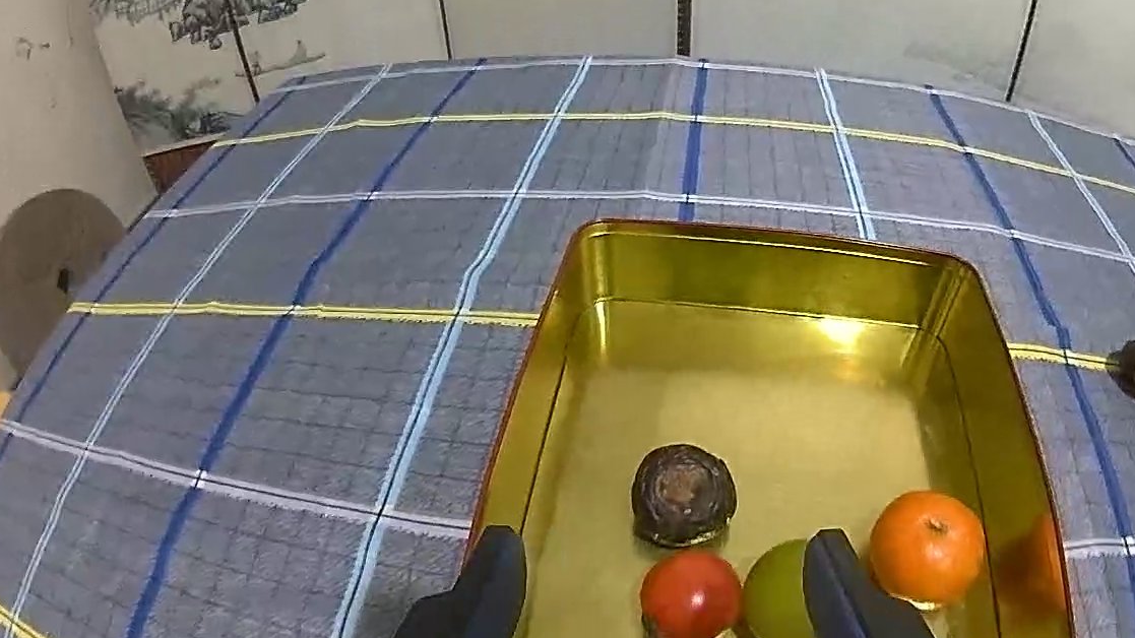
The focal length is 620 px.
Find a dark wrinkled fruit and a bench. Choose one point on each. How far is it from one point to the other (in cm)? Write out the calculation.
Dark wrinkled fruit: pixel (685, 495), depth ≈ 20.5 cm
Bench: pixel (253, 401), depth ≈ 25.7 cm
Difference across the image ≈ 20.7 cm
Depth difference = 25.7 - 20.5 = 5.2 cm
Total distance = sqrt(difference across the image^2 + depth difference^2) = sqrt(20.7^2 + 5.2^2) = 21.3 cm
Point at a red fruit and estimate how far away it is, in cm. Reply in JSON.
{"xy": [692, 601], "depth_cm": 17.7}
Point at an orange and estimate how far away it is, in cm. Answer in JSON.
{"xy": [929, 546], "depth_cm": 18.1}
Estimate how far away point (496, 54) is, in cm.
95.4
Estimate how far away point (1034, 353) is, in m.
0.278
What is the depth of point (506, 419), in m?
0.191
